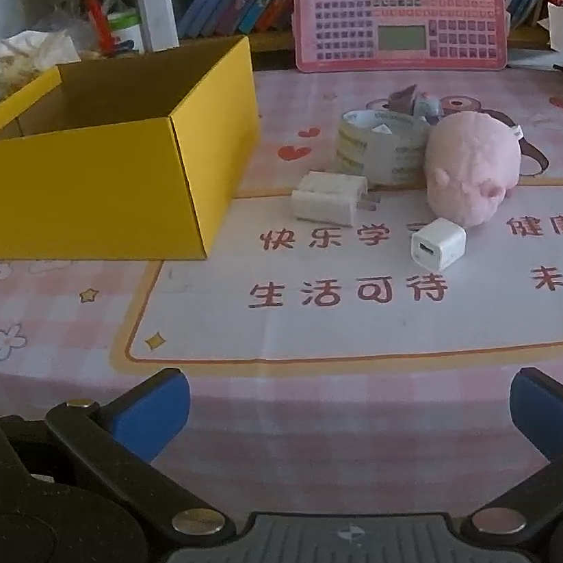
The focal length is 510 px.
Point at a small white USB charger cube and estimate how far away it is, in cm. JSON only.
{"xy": [437, 243], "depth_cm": 34.6}
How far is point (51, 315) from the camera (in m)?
0.339
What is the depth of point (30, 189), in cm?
34.8
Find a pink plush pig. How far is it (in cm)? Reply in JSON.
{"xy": [471, 173], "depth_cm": 35.8}
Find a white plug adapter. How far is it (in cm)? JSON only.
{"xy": [329, 197], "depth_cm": 39.8}
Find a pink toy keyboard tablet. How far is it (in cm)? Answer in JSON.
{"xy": [399, 5], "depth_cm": 69.3}
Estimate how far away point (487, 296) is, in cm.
33.6
